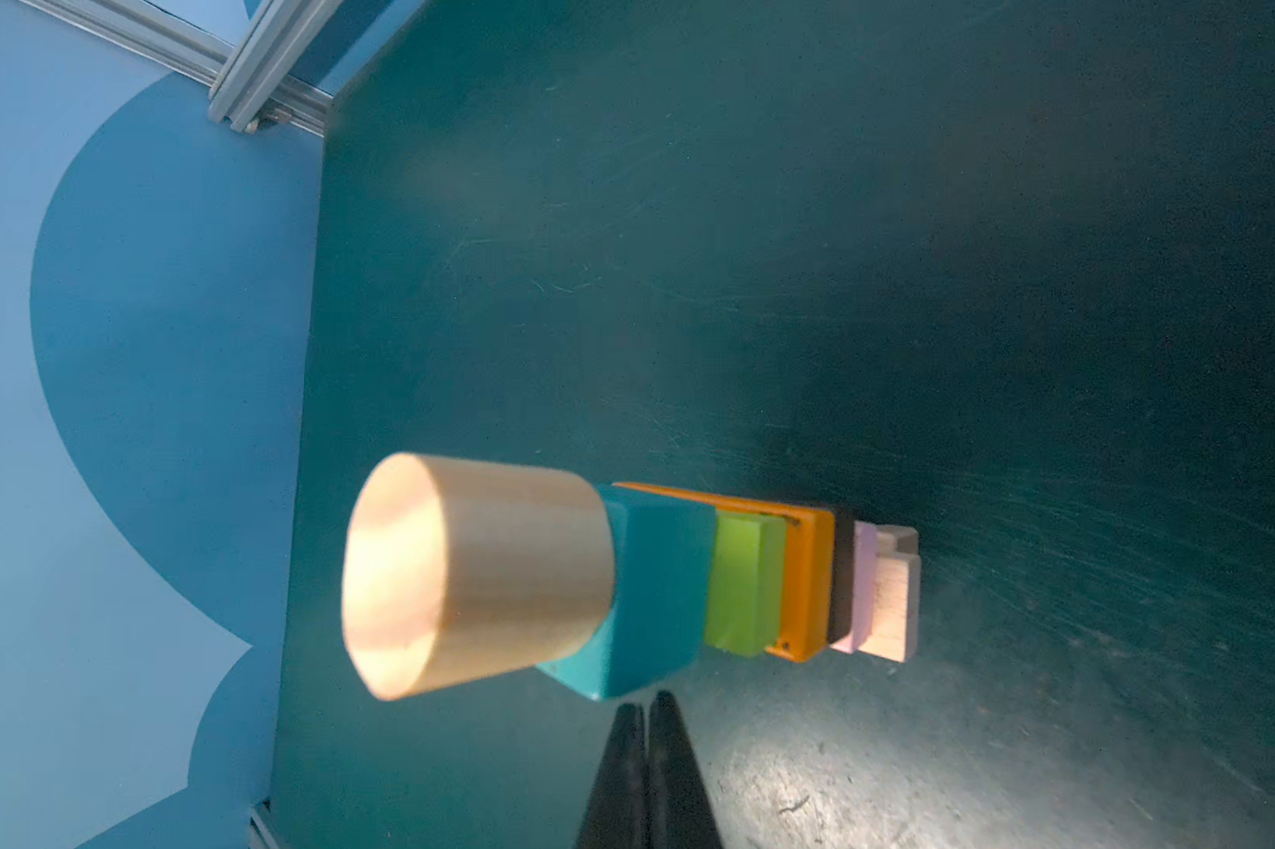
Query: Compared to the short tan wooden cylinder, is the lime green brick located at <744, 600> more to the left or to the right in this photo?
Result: Right.
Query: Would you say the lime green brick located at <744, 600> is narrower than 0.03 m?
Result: Yes.
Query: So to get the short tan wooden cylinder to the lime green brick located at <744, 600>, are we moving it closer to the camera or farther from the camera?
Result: Farther.
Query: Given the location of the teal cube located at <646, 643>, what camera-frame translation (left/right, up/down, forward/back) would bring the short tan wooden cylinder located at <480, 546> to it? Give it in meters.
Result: 0.022 m right / 0.021 m down / 0.024 m forward.
